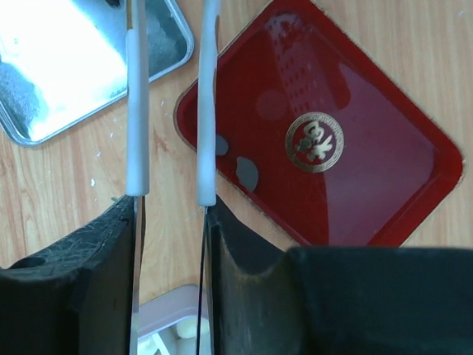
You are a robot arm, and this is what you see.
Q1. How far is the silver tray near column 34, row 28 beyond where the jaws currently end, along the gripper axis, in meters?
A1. 0.205 meters

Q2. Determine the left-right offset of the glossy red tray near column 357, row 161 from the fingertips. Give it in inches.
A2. right 6.5 inches

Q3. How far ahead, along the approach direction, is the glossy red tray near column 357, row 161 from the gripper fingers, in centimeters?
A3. 12.7 centimeters

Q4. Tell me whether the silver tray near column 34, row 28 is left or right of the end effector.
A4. left

